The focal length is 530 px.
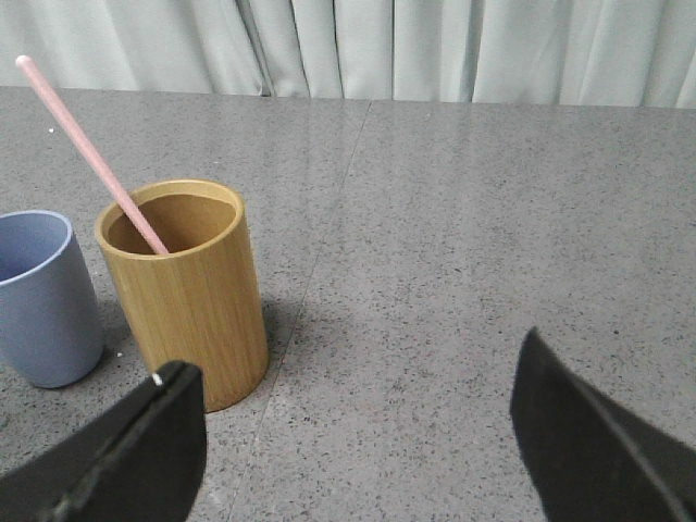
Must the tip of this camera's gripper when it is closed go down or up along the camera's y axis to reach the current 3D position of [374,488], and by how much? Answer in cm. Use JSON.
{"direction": "down", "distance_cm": 10.6}

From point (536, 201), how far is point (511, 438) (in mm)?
279

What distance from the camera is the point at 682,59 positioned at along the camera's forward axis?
2.184ft

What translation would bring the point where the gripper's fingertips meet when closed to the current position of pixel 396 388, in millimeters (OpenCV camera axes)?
(32, 63, 247)

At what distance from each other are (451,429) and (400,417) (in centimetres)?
3.3

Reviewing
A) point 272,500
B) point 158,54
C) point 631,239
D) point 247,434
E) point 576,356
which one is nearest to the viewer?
point 272,500

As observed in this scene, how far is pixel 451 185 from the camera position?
568 millimetres

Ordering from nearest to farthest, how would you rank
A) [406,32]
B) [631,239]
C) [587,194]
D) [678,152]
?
[631,239] → [587,194] → [678,152] → [406,32]

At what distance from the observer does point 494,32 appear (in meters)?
0.681

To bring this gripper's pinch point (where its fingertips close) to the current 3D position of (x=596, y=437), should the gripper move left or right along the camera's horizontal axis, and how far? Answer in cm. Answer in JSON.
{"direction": "right", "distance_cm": 3.5}

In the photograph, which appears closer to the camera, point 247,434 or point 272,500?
point 272,500

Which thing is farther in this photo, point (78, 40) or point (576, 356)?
point (78, 40)

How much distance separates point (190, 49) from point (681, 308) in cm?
67.7

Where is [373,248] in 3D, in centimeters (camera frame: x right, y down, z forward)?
(2.6, 0.0, 48.8)

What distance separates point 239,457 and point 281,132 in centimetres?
45.2

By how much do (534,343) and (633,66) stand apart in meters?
0.695

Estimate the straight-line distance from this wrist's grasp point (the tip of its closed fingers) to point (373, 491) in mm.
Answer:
220

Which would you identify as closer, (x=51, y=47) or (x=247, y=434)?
(x=247, y=434)

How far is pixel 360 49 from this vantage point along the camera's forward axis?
71.9cm

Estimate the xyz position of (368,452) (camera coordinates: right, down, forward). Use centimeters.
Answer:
(1.4, 12.4, 32.7)

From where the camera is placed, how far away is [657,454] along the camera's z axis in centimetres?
7.4

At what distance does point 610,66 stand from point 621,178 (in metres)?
0.198

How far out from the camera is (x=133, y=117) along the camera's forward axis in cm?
73.6

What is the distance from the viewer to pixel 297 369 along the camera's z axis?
37.9cm

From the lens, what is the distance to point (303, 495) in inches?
12.10

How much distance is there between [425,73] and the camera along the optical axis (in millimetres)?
729

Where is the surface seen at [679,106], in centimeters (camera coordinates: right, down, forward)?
(43.1, -18.4, 69.7)
